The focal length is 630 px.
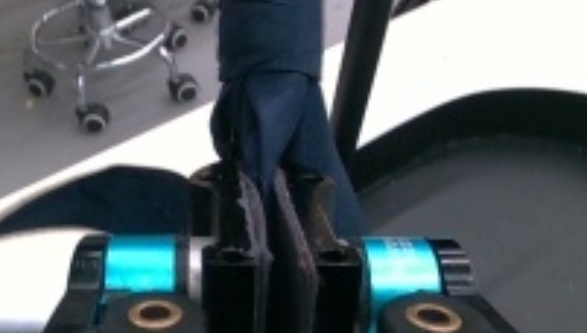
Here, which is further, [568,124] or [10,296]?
[568,124]

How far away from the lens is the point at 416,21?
1.507ft

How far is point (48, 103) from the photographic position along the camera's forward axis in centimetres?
144.9

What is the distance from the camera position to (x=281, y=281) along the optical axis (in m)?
0.087

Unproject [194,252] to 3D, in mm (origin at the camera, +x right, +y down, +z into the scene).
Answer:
(-13, 12, 84)

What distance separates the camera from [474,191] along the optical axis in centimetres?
30.8

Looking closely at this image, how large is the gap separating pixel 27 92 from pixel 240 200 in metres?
1.527

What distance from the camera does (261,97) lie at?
9.7 cm

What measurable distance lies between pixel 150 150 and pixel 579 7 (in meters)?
0.318

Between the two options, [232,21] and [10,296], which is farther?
[10,296]

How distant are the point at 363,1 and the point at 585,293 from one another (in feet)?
0.503

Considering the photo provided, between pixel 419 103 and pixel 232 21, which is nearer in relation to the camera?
pixel 232 21

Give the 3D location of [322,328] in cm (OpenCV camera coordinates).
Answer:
(0.3, 2.1, 8.2)

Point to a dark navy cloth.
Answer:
[270,109]

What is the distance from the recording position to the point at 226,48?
0.100 m

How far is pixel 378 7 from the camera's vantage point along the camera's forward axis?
0.636 ft

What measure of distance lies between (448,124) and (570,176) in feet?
0.198

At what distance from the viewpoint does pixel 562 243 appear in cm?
28.6
